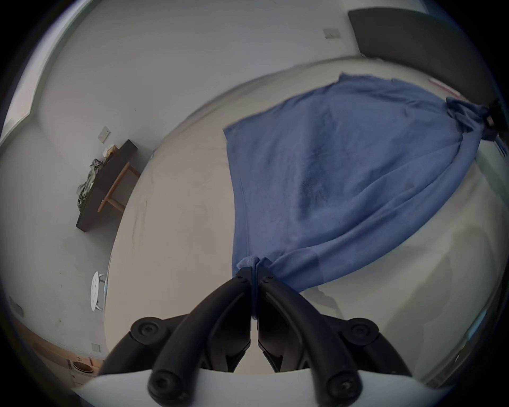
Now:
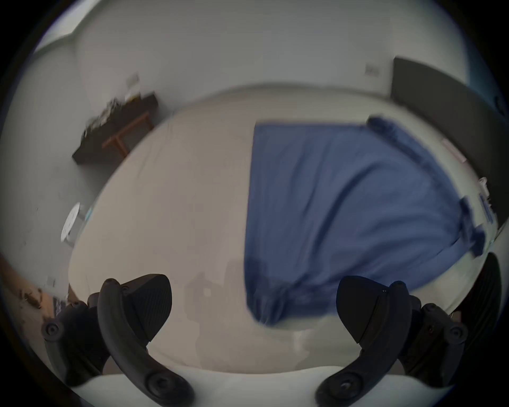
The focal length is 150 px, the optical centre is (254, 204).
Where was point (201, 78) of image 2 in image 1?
[168, 109]
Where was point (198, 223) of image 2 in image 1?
hidden
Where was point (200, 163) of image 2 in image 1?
[180, 230]
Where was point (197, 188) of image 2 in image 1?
[185, 267]
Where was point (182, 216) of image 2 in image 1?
[180, 302]
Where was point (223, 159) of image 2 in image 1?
[201, 220]
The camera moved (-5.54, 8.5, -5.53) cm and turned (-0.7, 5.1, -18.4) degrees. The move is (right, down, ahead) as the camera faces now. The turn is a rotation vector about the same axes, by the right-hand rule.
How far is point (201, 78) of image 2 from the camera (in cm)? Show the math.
Match in image 1: (168, 109)
Lens distortion: too large to triangulate
Depth by eye ≈ 90.9 cm
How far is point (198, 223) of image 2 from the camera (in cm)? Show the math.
Match in image 1: hidden, so can't triangulate
Depth by eye ≈ 21.4 cm
